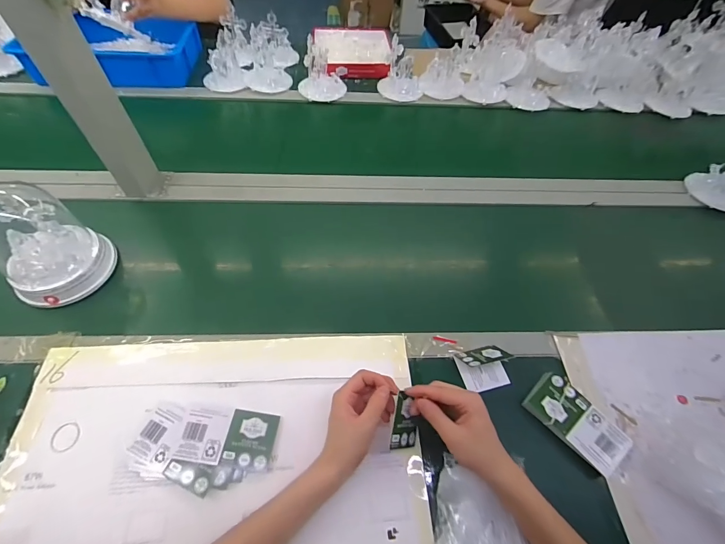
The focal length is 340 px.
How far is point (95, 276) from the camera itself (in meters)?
0.59

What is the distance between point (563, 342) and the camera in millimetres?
581

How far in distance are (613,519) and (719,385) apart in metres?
0.28

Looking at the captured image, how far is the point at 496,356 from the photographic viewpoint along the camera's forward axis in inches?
20.33

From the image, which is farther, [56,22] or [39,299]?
[39,299]

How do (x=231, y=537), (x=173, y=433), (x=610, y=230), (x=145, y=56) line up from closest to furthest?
(x=231, y=537)
(x=173, y=433)
(x=145, y=56)
(x=610, y=230)

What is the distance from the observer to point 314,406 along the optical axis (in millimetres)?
484

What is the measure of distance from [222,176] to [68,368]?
461 millimetres

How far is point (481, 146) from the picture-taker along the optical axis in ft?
3.60

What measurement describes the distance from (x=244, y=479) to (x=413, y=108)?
994 millimetres

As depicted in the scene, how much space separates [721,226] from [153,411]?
1207 millimetres

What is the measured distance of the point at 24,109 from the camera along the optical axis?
111.9 cm

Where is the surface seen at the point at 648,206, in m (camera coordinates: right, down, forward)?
(0.752, -0.171, 0.903)

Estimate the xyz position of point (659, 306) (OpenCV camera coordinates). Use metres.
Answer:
(0.838, 0.097, 0.969)

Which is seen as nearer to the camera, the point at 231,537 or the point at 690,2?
the point at 231,537

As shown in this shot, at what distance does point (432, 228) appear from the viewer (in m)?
0.99

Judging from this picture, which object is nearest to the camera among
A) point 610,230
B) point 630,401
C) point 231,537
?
point 231,537

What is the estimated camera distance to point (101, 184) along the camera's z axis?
747mm

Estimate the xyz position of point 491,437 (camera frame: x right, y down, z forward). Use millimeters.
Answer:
(155, 198, 412)

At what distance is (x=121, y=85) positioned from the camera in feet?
2.87

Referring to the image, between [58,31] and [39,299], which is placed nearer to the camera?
[58,31]

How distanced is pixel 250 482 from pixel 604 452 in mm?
469

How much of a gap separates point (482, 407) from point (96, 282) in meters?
0.65
